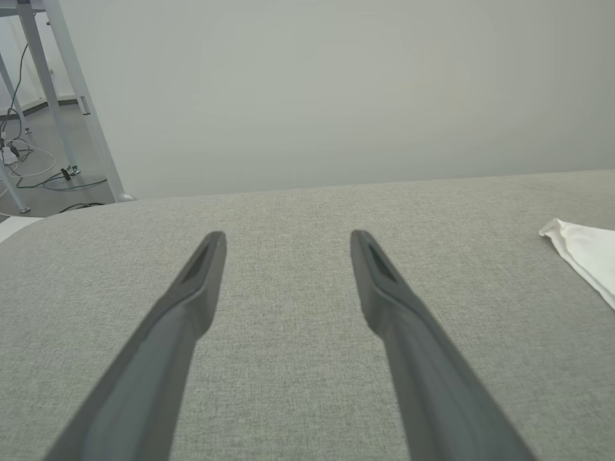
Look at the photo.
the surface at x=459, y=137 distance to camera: 25.2 inches
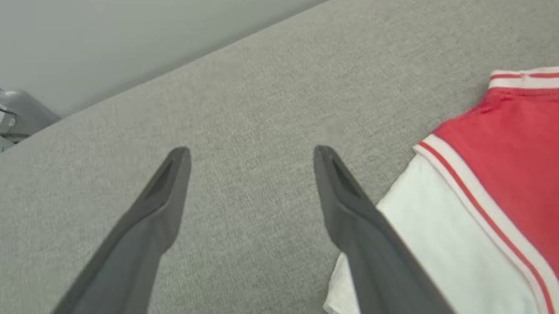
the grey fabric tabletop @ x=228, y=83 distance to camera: 10.8 inches
